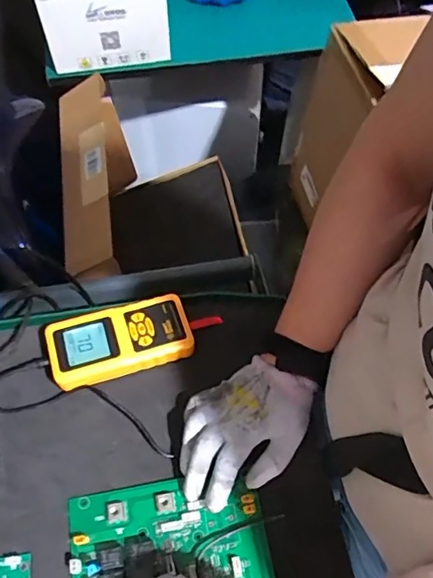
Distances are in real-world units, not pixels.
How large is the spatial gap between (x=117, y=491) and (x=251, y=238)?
2.440 ft

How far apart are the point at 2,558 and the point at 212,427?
216mm

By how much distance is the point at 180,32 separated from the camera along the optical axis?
2.969ft

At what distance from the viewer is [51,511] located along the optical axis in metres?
0.441

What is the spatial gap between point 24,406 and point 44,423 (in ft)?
0.093

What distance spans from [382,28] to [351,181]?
0.539m

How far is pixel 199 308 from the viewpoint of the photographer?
21.00 inches

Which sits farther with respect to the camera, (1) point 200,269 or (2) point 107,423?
(1) point 200,269

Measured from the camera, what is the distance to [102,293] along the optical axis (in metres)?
0.604

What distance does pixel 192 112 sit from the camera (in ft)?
3.777

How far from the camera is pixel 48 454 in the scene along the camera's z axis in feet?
1.542

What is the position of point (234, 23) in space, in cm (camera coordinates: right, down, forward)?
(3.4, -49.8, 98.2)

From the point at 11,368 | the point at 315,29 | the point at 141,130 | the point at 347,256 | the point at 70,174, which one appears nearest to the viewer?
the point at 347,256

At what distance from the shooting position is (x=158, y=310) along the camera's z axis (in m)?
0.516

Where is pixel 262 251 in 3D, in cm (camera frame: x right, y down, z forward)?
(10.3, -7.7, 110.6)

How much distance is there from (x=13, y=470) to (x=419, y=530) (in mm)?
364

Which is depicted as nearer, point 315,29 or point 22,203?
point 22,203

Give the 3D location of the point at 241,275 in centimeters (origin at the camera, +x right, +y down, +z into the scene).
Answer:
(3.2, -1.4, 62.4)

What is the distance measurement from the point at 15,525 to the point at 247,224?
0.826 meters

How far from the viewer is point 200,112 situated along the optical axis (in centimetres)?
115.1

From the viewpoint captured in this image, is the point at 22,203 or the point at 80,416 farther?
the point at 22,203

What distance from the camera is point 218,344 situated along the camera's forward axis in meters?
0.519

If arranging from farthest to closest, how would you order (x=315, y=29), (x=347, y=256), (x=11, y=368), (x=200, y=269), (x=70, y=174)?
(x=315, y=29) → (x=70, y=174) → (x=200, y=269) → (x=11, y=368) → (x=347, y=256)
